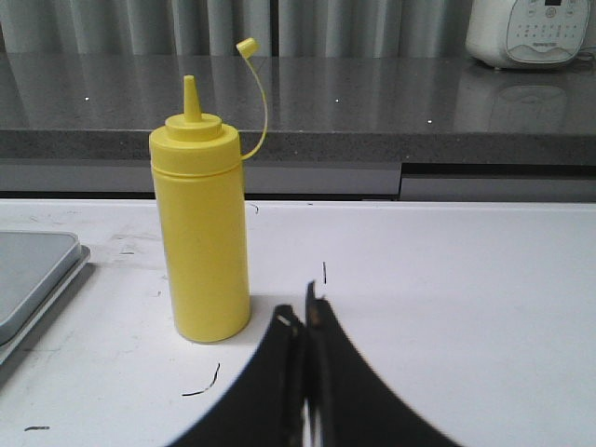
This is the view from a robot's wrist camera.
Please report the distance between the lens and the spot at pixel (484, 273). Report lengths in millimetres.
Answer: Approximately 455 millimetres.
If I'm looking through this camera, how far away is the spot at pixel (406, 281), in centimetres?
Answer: Roughly 44.3 centimetres.
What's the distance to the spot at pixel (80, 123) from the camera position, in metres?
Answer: About 0.585 metres from the camera.
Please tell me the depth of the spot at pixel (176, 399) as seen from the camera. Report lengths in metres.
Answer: Around 0.320 metres.
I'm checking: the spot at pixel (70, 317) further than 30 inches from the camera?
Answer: No
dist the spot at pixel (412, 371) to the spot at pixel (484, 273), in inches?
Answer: approx 6.4 inches
